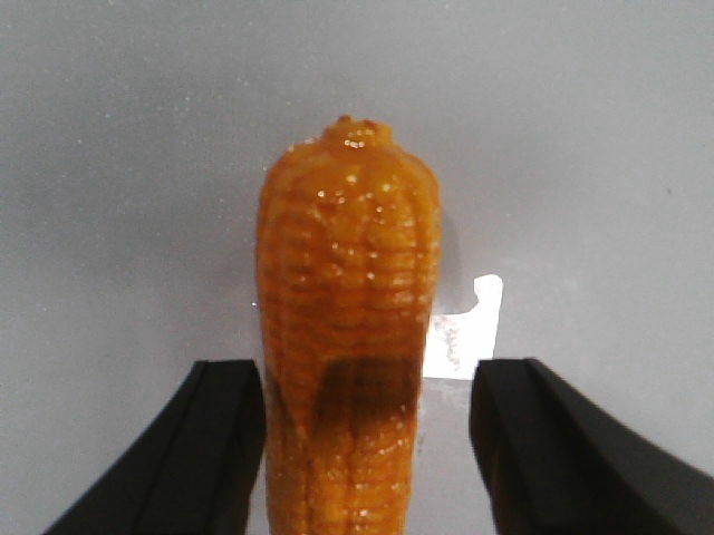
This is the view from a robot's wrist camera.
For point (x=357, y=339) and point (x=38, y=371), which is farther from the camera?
point (x=38, y=371)
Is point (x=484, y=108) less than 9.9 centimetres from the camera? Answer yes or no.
no
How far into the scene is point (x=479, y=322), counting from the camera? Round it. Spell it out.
sixteen centimetres
